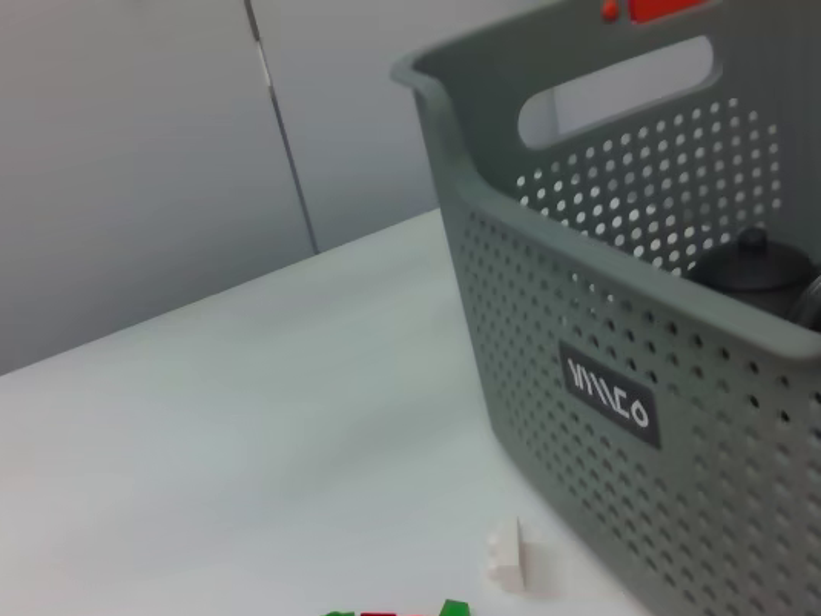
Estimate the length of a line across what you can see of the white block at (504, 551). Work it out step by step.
Real span ≈ 3.0 cm
Endpoints: (502, 523), (507, 591)
Apparent span = √((507 − 502)² + (591 − 523)²) = 68 px
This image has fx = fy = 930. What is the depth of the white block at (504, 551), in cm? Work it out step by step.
Depth = focal length × real span / apparent span = 930 × 3.0 / 68 = 41.0 cm
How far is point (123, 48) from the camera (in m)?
0.735
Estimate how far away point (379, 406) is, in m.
0.533
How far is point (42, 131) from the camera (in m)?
0.747
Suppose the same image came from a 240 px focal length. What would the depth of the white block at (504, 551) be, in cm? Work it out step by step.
Depth = focal length × real span / apparent span = 240 × 3.0 / 68 = 10.6 cm
